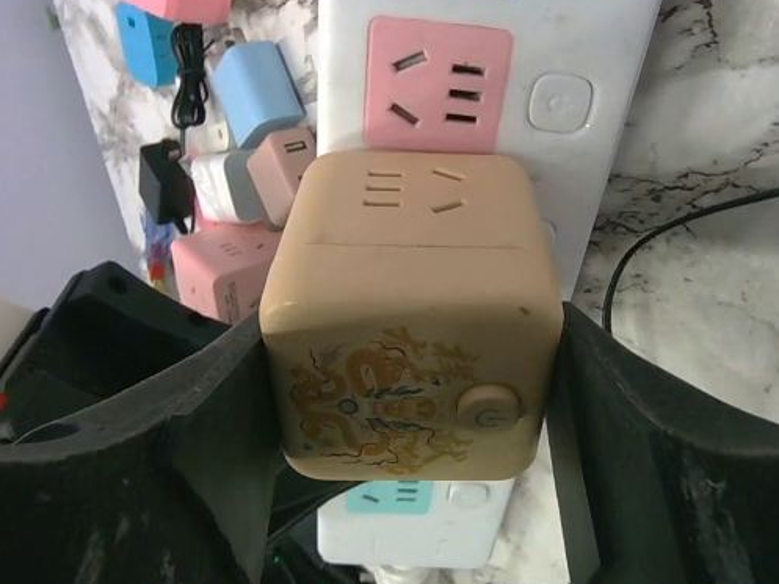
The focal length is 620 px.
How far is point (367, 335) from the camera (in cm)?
11.0
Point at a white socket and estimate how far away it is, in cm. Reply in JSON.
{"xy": [597, 19], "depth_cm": 13.9}
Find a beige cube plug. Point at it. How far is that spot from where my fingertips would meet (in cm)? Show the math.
Where the fingertips would meet: at (429, 315), depth ≈ 14.9 cm
Beige cube plug: at (411, 309), depth ≈ 10.9 cm
Ahead = object depth − fingertip depth = 10.9 − 14.9 = -4.0 cm
Right of the fingertips ≈ -0.2 cm
Down from the fingertips ≈ -0.6 cm
Distance = √(ahead² + right² + down²) = √((-4.0)² + (-0.2)² + (-0.6)²) = 4.0 cm
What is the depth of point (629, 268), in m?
0.197
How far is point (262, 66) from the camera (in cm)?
30.6
